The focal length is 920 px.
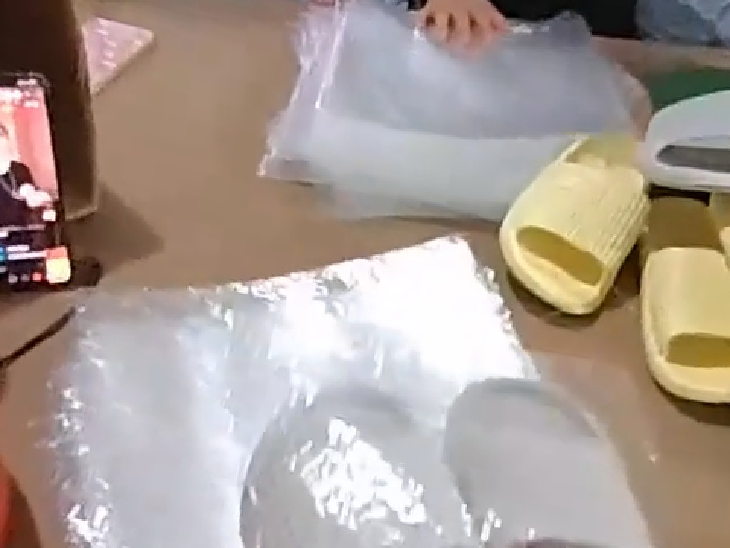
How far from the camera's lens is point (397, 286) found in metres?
0.706

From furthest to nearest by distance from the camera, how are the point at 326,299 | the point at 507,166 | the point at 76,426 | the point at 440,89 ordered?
the point at 440,89
the point at 507,166
the point at 326,299
the point at 76,426

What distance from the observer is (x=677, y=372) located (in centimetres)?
69.8

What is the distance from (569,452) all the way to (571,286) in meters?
0.281

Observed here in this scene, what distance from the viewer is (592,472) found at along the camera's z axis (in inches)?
19.23

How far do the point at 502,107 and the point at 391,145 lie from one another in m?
0.133

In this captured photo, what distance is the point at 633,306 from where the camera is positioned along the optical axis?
78.4 cm

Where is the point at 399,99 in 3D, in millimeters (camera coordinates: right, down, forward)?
(37, -180, 968)

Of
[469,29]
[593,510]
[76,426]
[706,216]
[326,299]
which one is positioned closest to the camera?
[593,510]

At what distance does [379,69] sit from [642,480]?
61.0cm

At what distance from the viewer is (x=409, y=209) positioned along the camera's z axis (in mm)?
863

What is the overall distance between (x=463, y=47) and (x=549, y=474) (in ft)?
2.437

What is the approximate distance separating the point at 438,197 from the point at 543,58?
0.979 ft

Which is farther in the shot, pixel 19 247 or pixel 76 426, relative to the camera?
pixel 19 247

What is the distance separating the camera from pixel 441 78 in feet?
3.351

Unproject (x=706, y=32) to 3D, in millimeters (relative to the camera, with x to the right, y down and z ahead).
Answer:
(990, -696, 2662)

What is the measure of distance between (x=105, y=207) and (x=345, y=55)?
375 mm

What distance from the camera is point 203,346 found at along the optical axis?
647mm

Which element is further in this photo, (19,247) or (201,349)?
(19,247)

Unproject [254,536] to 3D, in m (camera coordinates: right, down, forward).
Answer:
(-0.054, 0.130, 0.453)

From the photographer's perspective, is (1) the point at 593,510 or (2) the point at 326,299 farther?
(2) the point at 326,299

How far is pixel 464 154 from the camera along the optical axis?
0.896 meters

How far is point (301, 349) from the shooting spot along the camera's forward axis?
2.136ft
